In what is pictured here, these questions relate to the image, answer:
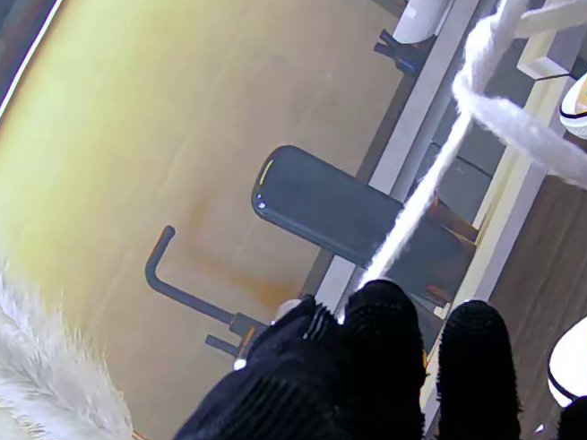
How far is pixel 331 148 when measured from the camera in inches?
21.25

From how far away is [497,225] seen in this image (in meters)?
0.497

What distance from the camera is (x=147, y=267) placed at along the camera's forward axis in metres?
0.523

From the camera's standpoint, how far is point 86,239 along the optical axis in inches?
20.75

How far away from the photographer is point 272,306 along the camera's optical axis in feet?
1.681

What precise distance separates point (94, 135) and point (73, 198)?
0.218 feet

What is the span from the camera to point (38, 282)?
52.1 centimetres

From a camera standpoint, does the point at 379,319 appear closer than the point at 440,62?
Yes

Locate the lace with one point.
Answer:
(571, 168)

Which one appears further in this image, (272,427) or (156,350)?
(156,350)

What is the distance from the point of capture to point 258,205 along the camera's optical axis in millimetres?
530

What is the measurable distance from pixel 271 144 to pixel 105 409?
1.039ft

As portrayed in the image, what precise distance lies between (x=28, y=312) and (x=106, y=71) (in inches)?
9.98

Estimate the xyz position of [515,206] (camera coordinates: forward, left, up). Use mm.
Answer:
(486, -231, 15)

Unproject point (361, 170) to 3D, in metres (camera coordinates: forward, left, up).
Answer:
(0.537, -0.076, 0.052)

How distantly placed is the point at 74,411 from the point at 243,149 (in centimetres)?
31.3

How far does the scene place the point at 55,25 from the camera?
21.83 inches
